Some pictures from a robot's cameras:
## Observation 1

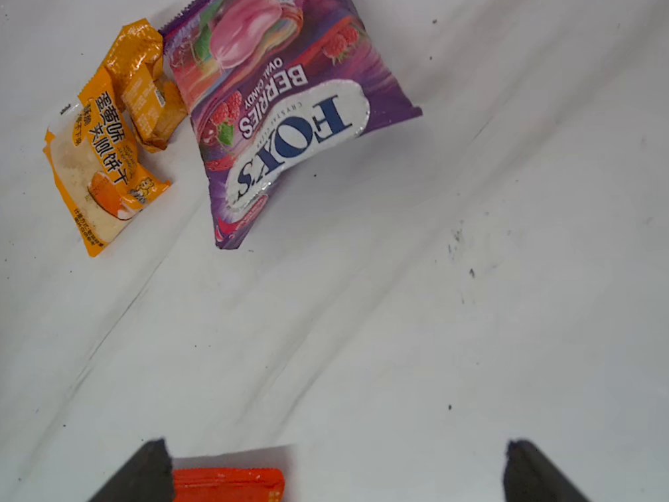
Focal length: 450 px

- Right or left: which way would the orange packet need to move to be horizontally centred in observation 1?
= right
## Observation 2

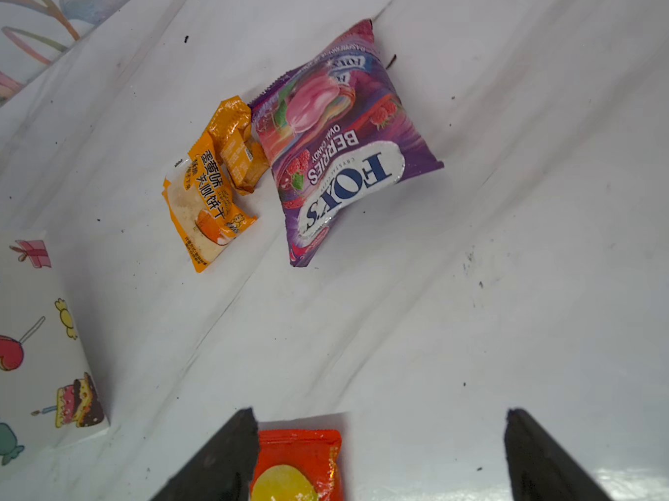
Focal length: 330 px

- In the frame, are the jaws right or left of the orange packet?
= right
